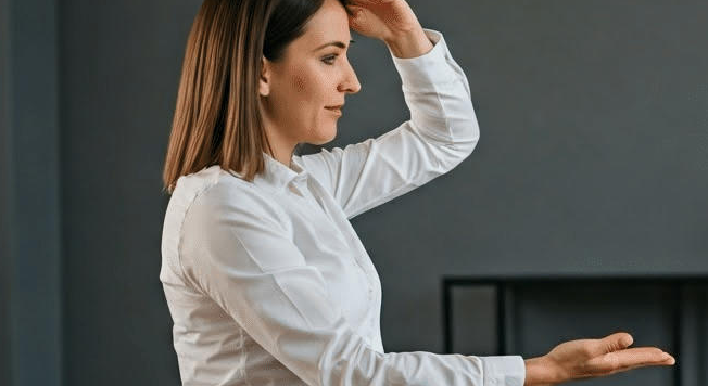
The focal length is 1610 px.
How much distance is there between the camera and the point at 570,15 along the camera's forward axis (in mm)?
5127

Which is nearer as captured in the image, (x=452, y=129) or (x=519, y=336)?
(x=452, y=129)

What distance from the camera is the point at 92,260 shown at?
18.7ft

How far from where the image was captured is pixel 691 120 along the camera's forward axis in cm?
496

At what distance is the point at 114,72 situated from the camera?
5.71 meters

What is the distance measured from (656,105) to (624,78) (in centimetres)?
13

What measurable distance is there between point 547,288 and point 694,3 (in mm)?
1011

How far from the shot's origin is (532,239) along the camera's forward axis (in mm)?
5144

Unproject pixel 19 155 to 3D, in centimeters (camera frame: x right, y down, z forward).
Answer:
(-114, -13, 559)

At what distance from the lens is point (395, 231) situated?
5322 mm

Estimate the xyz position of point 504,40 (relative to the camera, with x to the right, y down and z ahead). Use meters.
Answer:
(0.49, -0.49, 5.20)

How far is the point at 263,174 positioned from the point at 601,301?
2.85 metres

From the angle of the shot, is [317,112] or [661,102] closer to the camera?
[317,112]

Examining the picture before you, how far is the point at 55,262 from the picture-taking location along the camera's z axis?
18.8ft

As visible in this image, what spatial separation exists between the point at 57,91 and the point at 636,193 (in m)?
2.11

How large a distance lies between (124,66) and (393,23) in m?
3.34

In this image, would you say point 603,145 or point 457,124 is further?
point 603,145

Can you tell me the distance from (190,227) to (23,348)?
3438 mm

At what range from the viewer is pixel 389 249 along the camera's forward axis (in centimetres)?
533

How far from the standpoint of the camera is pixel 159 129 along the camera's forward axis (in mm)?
5637

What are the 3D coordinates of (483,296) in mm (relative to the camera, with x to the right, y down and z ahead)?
(422, 337, 5209)
